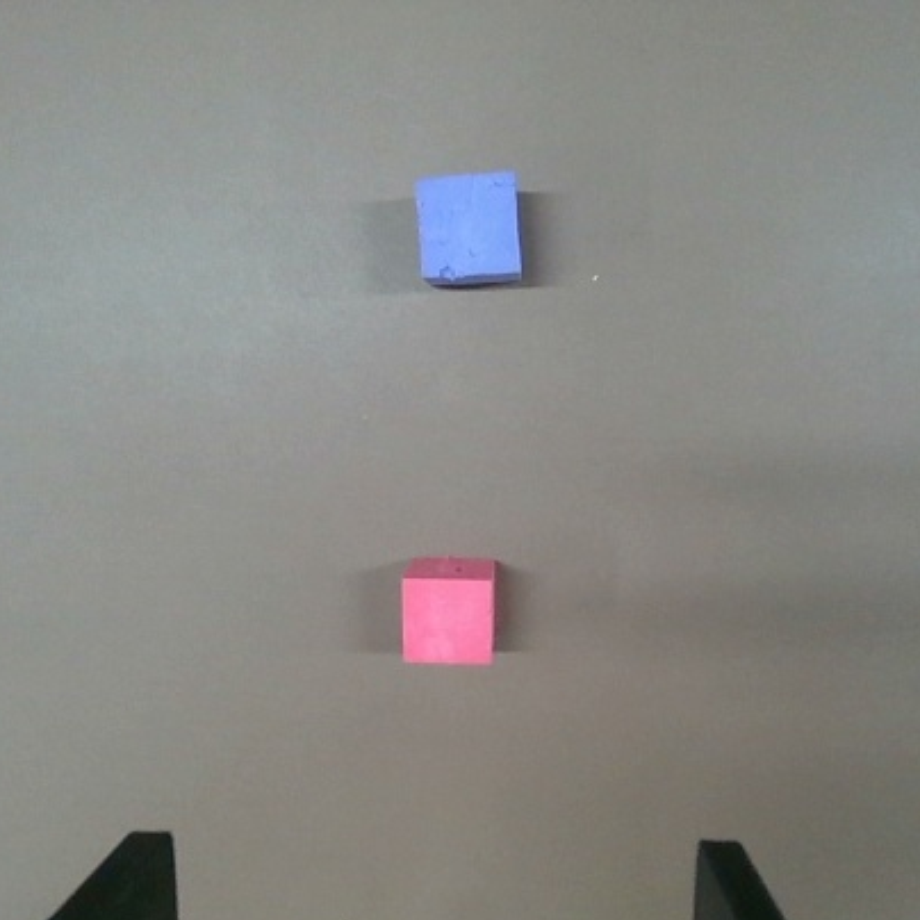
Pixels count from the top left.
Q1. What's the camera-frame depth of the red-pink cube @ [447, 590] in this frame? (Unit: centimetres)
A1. The red-pink cube @ [447, 590] sits about 58.3 centimetres away.

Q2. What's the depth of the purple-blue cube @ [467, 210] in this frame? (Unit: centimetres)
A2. The purple-blue cube @ [467, 210] sits about 53.8 centimetres away.

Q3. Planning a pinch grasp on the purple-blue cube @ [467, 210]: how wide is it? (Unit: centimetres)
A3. 6.1 centimetres or so.

